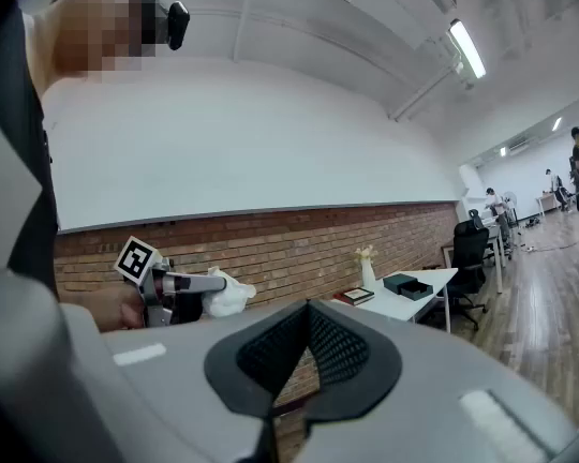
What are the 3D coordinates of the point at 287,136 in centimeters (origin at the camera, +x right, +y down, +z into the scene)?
(-2.6, -72.6, 112.8)

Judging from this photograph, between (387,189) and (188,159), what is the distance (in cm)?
165.9

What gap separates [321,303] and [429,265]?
227.8cm

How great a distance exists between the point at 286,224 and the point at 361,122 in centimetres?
148.5

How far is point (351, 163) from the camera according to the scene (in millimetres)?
1271

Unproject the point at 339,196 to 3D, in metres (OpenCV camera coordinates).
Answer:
(0.372, -0.262, 1.153)

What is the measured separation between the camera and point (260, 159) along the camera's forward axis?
40.24 inches

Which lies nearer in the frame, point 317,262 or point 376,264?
point 317,262

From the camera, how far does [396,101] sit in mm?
1799

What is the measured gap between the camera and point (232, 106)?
40.86 inches

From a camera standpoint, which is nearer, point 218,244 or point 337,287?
point 218,244

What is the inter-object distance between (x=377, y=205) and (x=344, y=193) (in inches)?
16.93

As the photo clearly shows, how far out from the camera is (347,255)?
48.27 inches

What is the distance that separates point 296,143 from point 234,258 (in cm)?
94.1

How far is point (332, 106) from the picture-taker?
1.39 meters

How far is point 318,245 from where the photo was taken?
1.17m

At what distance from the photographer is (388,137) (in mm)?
1609

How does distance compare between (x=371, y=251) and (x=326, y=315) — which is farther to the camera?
(x=371, y=251)

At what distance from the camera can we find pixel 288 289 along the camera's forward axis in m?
1.04

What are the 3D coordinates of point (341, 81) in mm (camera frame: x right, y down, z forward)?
(615, -1929, 1525)

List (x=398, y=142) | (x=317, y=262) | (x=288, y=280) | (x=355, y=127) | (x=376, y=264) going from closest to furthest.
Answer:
(x=288, y=280)
(x=317, y=262)
(x=376, y=264)
(x=355, y=127)
(x=398, y=142)

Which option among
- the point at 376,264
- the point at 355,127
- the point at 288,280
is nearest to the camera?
the point at 288,280

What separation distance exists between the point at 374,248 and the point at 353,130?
1.21m
